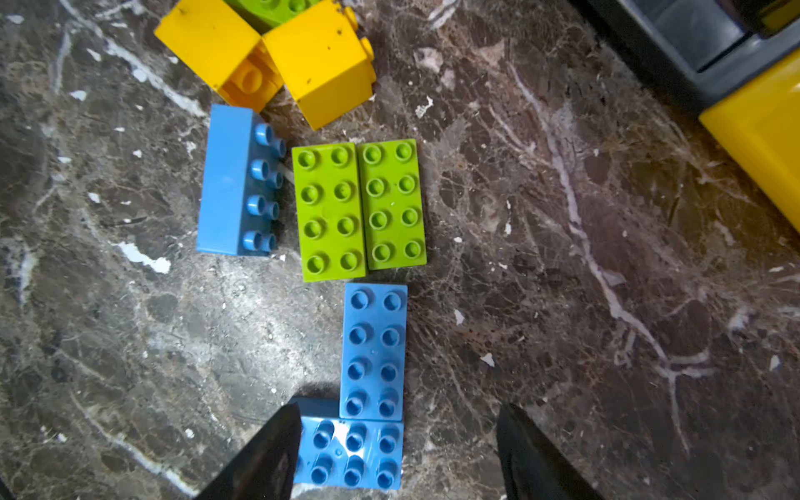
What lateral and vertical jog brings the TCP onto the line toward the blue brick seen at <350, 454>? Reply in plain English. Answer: Jog 2.2 centimeters left and 5.7 centimeters down.
